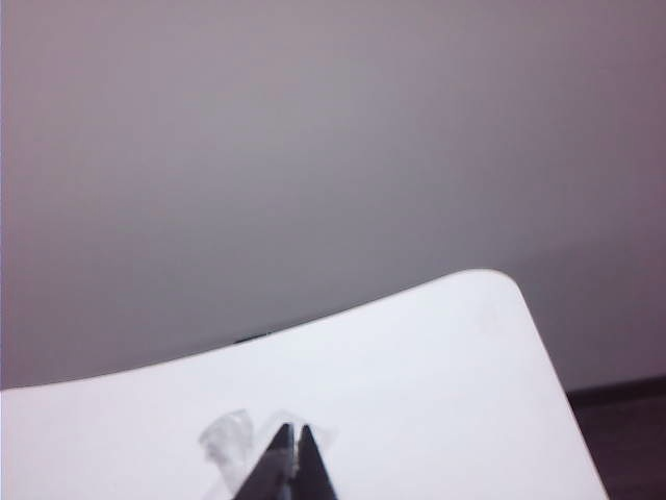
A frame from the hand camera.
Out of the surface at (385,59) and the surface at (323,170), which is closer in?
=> surface at (385,59)
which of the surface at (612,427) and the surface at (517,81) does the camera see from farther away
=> surface at (612,427)
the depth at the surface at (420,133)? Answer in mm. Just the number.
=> 701
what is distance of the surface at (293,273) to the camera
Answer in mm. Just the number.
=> 875
